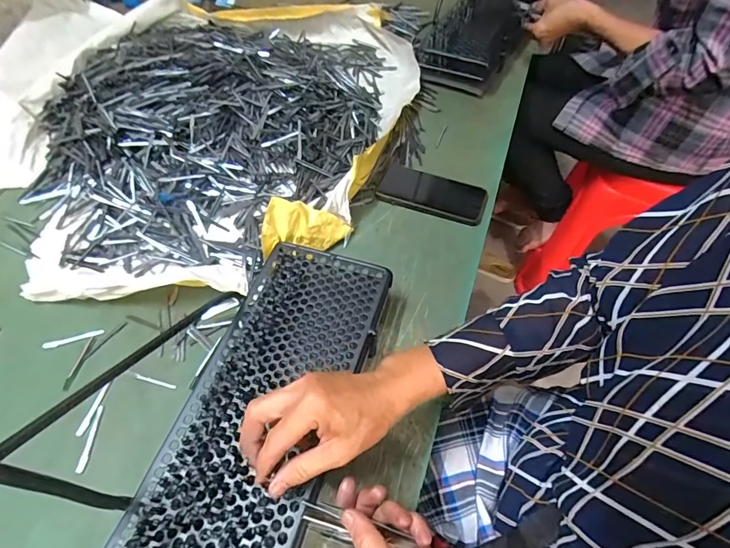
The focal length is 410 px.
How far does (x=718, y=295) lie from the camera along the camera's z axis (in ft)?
0.80

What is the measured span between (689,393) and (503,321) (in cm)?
14.0

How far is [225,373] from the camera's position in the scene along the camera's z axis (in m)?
0.40

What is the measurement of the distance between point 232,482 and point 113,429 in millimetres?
186

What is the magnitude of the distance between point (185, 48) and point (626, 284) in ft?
2.49

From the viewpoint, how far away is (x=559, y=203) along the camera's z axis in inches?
44.05

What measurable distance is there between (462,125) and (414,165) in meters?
0.15

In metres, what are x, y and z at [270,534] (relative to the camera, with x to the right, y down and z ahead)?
(-0.076, 0.208, 0.326)

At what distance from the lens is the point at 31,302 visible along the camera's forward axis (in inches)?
20.88

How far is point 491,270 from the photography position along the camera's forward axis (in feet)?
4.31

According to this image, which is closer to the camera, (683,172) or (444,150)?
(444,150)

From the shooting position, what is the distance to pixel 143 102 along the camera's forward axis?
0.68 m

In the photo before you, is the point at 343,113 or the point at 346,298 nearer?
the point at 346,298

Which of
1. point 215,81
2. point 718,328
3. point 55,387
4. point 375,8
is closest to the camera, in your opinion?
point 718,328

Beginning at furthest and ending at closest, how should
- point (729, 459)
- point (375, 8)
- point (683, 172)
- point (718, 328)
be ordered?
point (375, 8) → point (683, 172) → point (718, 328) → point (729, 459)

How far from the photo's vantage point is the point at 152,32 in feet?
2.67

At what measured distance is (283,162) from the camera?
2.166ft

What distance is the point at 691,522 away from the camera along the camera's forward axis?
21.9cm

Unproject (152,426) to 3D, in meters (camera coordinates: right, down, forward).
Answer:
(-0.230, 0.165, 0.441)

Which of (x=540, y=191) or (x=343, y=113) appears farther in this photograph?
(x=540, y=191)

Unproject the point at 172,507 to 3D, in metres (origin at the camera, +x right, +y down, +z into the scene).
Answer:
(-0.160, 0.193, 0.337)

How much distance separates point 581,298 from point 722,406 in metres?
0.14

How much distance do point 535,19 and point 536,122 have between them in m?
0.31
